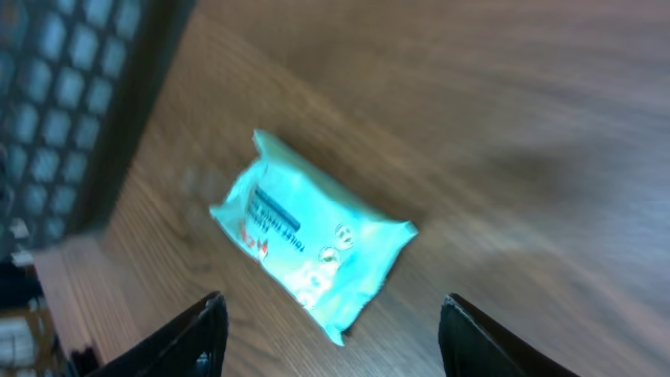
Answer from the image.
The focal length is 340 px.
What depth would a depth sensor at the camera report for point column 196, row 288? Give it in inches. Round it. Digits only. 11
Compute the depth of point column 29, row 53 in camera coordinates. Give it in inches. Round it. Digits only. 10
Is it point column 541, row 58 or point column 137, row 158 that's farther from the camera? point column 137, row 158
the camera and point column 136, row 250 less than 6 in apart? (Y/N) N
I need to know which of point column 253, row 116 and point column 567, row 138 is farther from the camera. point column 253, row 116
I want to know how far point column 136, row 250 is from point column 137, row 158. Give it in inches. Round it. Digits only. 4
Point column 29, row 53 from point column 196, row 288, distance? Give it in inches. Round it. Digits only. 9
